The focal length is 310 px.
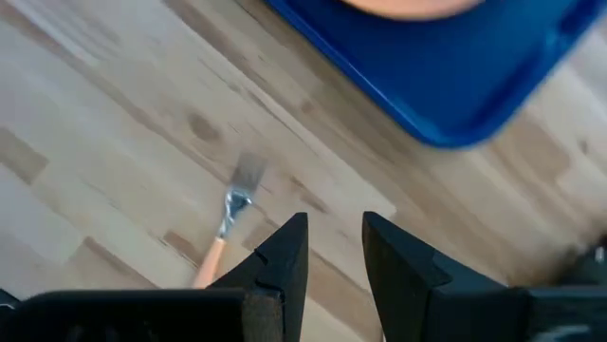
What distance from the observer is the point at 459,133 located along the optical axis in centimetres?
30.4

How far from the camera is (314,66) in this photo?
29.5 centimetres

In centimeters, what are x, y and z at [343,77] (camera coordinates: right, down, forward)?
(3.3, -9.2, 29.8)

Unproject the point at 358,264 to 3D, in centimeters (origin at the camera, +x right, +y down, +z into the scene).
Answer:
(5.1, 9.7, 32.5)

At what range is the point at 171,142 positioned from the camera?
0.296m

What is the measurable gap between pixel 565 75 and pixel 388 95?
18.7 cm

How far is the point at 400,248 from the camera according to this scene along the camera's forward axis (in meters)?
0.077

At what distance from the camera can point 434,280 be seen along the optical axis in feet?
0.203

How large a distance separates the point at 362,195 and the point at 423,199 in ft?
0.212

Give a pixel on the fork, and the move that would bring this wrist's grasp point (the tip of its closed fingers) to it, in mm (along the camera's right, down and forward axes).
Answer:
[228,223], offset (-93, 33, 201)

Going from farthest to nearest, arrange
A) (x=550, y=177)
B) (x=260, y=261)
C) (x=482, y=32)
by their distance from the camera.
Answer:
1. (x=550, y=177)
2. (x=482, y=32)
3. (x=260, y=261)

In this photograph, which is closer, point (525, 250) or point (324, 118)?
point (324, 118)

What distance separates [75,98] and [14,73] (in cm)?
5.5

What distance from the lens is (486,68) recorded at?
1.004 ft

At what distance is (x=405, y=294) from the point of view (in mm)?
72

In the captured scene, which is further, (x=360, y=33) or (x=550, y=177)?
(x=550, y=177)

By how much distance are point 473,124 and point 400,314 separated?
281mm

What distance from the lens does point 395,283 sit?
0.255 feet
